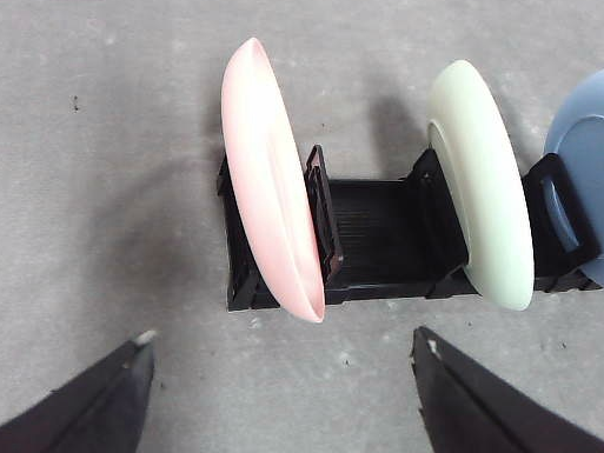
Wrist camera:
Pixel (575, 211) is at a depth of 0.48 m.
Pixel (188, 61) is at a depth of 0.53 m.
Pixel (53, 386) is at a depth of 0.37 m.
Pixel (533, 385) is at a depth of 0.48 m.
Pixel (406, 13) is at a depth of 0.66 m.
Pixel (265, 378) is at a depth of 0.41 m.
